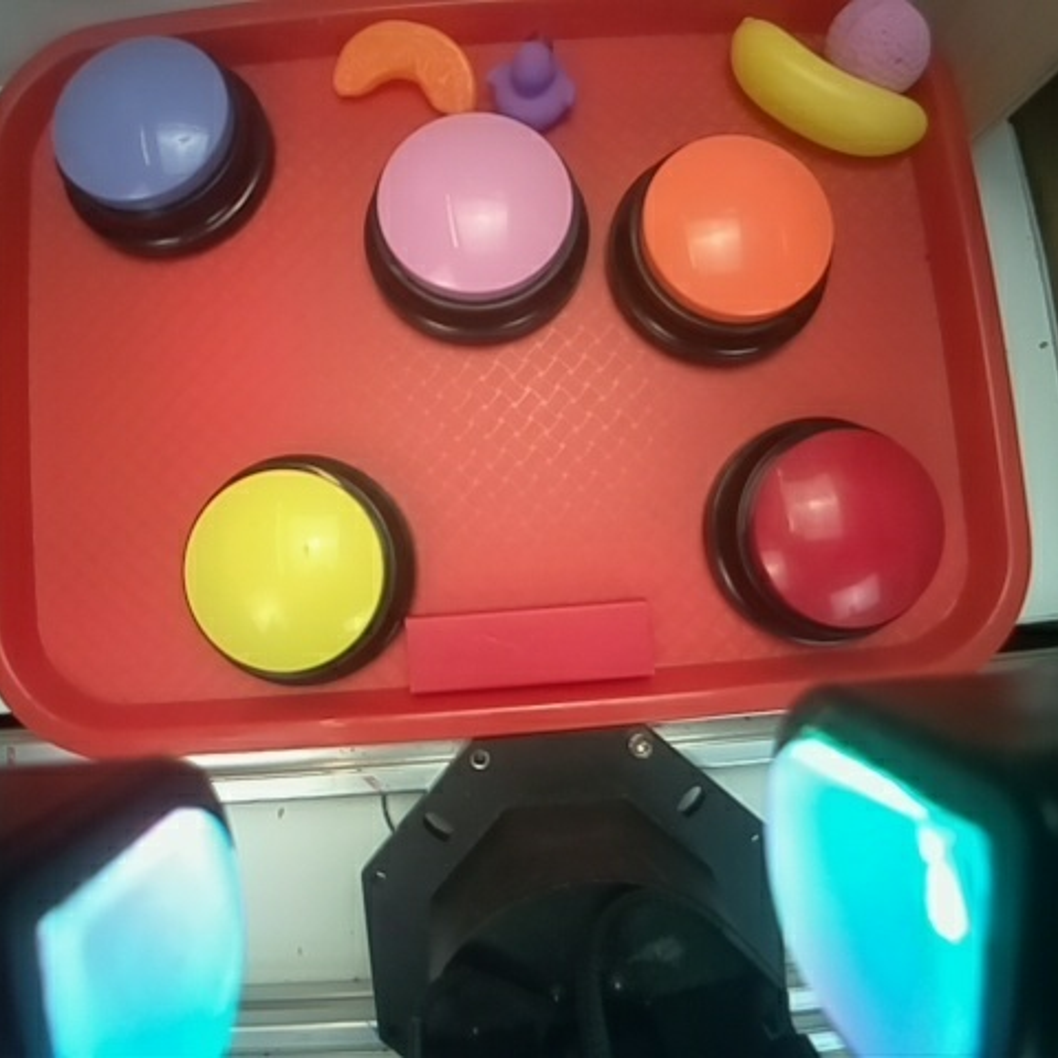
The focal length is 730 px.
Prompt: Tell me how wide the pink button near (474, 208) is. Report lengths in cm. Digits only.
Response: 7.3

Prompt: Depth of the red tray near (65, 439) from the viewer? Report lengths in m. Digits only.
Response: 0.281

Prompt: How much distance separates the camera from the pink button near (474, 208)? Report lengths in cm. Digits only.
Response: 25.5

